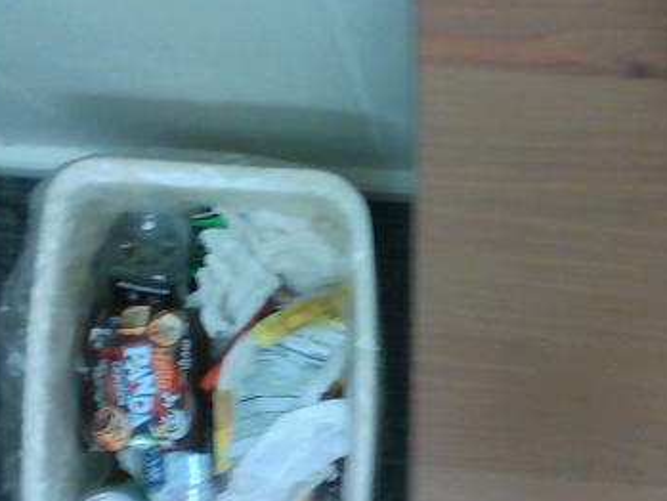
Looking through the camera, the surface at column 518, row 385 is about 389 millimetres away.
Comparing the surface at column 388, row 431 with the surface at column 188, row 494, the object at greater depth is the surface at column 388, row 431.
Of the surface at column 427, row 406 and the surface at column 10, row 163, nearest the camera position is the surface at column 427, row 406.
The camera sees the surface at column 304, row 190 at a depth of 741 millimetres.
